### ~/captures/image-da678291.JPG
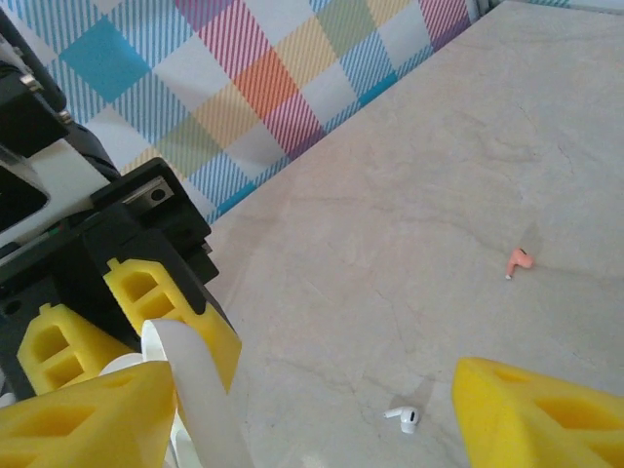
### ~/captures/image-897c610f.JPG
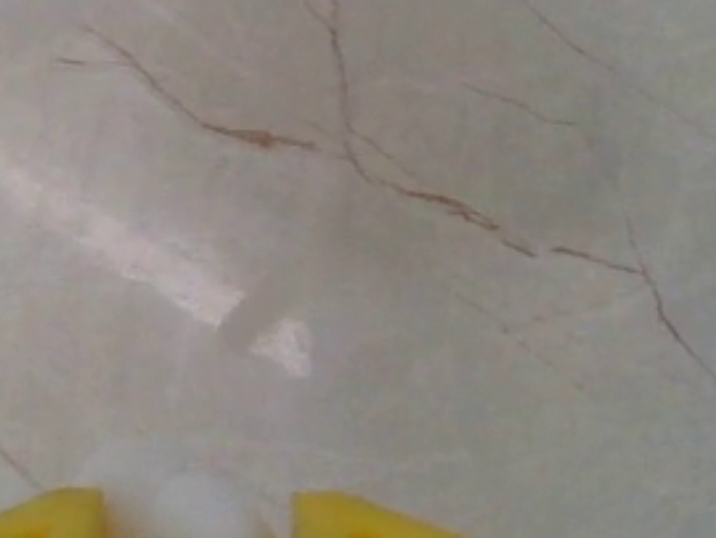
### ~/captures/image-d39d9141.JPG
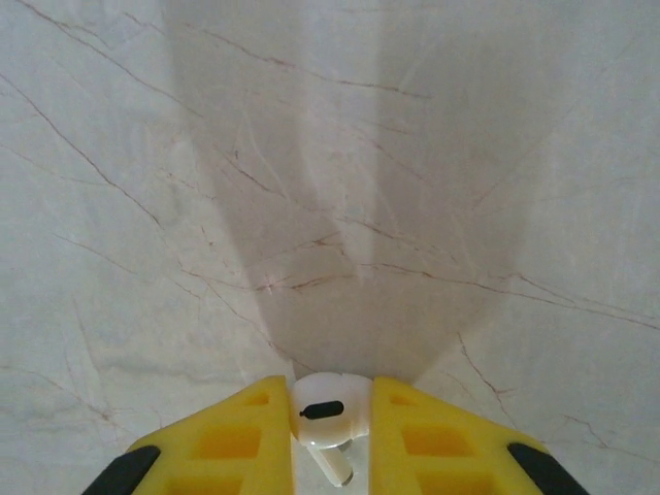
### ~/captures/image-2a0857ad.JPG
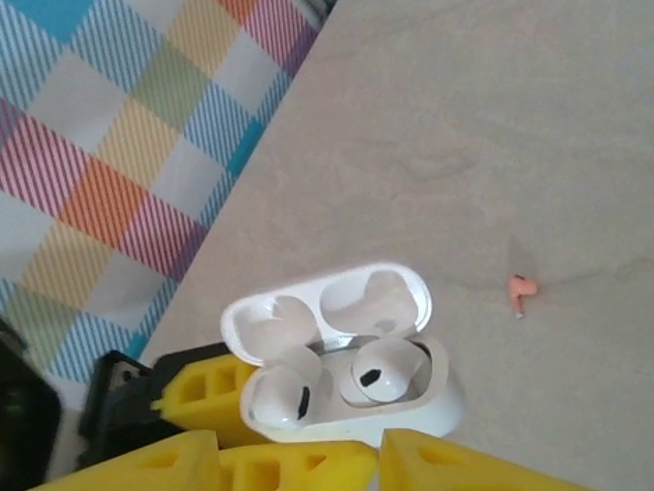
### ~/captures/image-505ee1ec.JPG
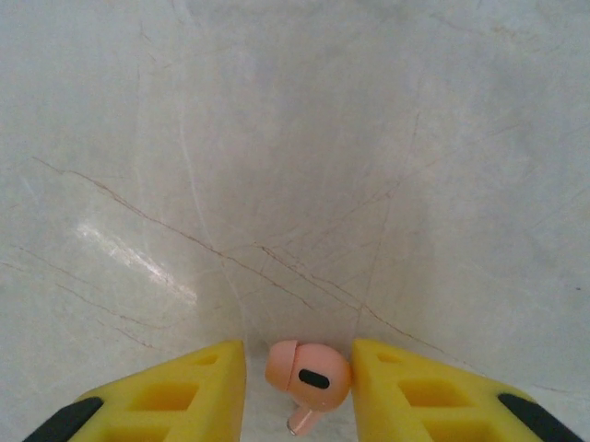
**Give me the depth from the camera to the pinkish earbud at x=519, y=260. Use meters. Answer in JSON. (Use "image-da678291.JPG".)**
{"estimate_m": 0.371}

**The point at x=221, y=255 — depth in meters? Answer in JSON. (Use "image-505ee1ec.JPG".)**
{"estimate_m": 0.088}

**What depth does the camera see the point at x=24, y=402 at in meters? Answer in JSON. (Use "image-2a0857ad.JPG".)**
{"estimate_m": 0.144}

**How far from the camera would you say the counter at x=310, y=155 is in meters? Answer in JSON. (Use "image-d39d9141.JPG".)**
{"estimate_m": 0.079}

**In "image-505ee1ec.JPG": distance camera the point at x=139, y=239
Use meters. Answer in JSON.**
{"estimate_m": 0.088}

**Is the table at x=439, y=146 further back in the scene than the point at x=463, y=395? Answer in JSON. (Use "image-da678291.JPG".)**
{"estimate": true}

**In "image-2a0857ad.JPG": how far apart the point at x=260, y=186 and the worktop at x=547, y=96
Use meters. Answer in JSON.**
{"estimate_m": 0.343}

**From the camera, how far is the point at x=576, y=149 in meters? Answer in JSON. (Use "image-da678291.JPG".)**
{"estimate_m": 0.419}

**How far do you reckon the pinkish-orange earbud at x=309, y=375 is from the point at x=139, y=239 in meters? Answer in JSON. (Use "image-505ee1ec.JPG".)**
{"estimate_m": 0.052}

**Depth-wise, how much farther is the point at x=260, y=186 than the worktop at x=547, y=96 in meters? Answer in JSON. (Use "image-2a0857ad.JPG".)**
{"estimate_m": 0.187}

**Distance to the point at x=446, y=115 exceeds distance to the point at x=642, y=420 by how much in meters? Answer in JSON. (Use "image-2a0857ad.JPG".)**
{"estimate_m": 0.209}

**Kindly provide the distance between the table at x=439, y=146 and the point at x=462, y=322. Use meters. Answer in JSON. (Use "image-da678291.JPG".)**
{"estimate_m": 0.263}

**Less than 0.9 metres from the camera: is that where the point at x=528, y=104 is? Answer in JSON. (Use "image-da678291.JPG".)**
{"estimate": true}

